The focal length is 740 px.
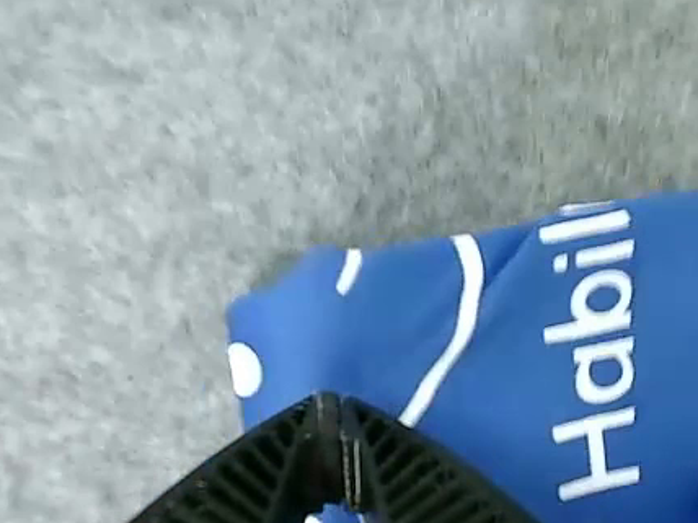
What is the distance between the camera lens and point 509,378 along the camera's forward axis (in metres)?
0.15

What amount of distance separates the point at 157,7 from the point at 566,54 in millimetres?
88

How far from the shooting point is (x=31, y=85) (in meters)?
0.16

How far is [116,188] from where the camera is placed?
15.9cm

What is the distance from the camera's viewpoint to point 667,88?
16.6 centimetres

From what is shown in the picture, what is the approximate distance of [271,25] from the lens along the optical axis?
16.0 centimetres

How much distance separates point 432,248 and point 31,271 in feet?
0.28

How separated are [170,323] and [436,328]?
5.8cm

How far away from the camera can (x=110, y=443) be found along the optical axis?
163 millimetres

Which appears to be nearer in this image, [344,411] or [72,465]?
[344,411]

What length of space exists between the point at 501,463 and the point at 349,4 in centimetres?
10.2

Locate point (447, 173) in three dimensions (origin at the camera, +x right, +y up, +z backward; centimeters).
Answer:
(2.2, 1.9, -16.4)

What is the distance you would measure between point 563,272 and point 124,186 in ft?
0.30

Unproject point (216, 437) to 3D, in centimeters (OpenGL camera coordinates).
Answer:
(-3.0, -3.9, -16.5)

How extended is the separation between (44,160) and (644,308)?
0.13 metres

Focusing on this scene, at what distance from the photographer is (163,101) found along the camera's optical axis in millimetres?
159

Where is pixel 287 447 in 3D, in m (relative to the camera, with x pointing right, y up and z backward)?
(-0.010, -0.029, -0.117)

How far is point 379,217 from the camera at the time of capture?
0.537 ft

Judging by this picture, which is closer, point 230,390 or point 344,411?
point 344,411

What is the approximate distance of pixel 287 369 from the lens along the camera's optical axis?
0.490ft

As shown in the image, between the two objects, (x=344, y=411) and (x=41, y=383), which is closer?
(x=344, y=411)
